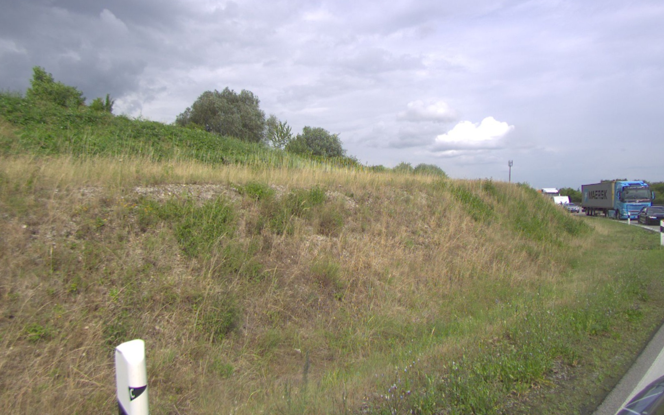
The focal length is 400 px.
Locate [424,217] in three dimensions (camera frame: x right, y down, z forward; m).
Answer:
(2.61, 0.26, 11.64)

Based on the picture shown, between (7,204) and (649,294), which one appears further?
(649,294)

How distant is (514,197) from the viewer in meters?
21.5

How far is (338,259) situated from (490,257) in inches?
225

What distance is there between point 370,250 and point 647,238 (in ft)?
59.3

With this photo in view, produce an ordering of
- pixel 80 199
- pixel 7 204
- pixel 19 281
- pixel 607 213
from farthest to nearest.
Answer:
pixel 607 213 > pixel 80 199 > pixel 7 204 > pixel 19 281

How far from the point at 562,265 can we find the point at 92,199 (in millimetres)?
12117

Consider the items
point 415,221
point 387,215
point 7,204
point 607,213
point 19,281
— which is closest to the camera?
point 19,281

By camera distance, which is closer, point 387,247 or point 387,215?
point 387,247

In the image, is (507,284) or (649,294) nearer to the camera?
(649,294)

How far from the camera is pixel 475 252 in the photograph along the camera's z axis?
31.1 ft

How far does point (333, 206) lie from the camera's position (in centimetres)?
929

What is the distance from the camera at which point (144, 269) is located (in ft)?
17.5

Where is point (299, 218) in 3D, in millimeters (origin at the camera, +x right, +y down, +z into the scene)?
(-673, 218, 8302)

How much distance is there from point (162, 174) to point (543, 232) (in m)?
13.8

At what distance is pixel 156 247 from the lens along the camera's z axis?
5.67m

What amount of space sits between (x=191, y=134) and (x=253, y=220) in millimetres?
19081

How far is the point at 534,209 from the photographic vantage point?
68.8 ft

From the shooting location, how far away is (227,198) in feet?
23.2

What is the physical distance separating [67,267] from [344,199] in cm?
620

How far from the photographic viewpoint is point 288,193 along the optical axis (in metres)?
8.74

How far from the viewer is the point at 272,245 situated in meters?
6.99

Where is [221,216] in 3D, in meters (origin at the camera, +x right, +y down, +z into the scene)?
(-1.85, 0.15, 6.71)
